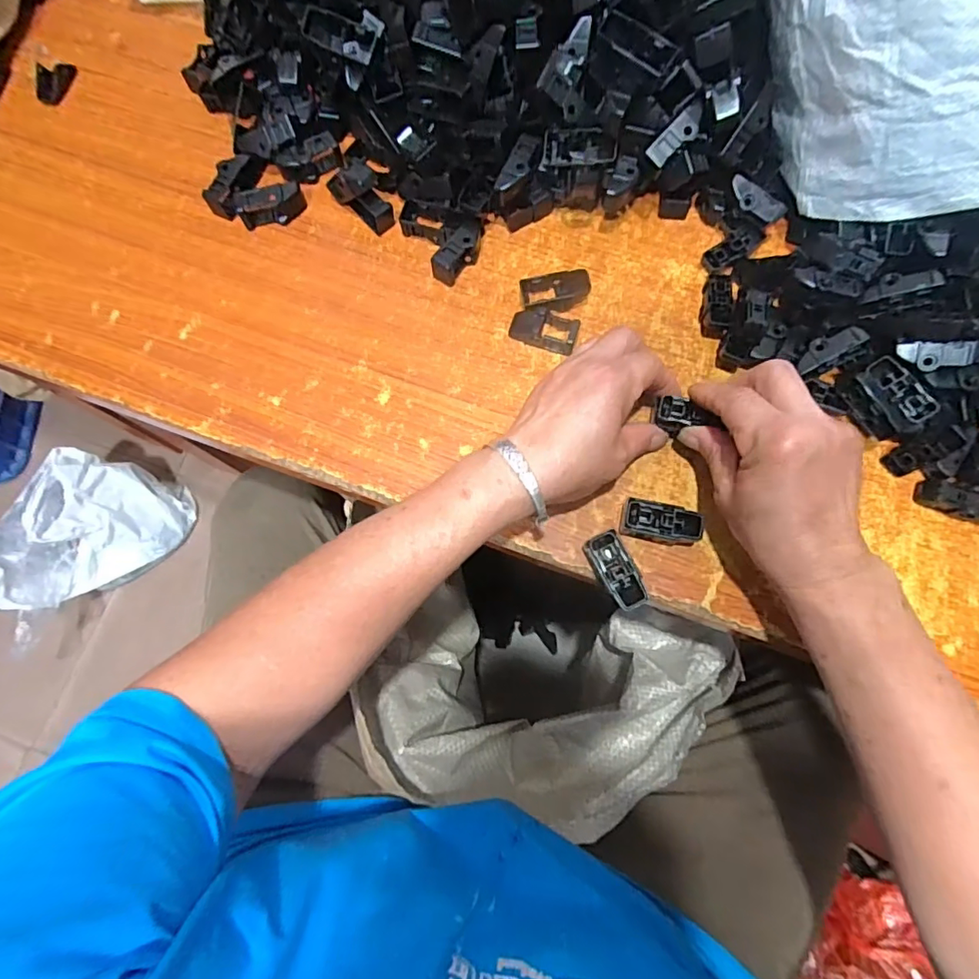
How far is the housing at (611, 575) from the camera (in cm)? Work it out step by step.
Opposite edges: (597, 535), (636, 608)
Actual size ~ 5.3 cm
Size in pixels = sqrt((636 - 597)**2 + (608 - 535)**2) = 83 px
Focal length ~ 530 px
Depth = focal length * actual size / size in pixels = 530 * 5.3 / 83 = 33.8 cm
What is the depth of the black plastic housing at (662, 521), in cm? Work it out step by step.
Opposite edges: (621, 516), (704, 531)
Actual size ~ 5.5 cm
Size in pixels = sqrt((704 - 621)**2 + (531 - 516)**2) = 84 px
Depth = focal length * actual size / size in pixels = 530 * 5.5 / 84 = 34.7 cm
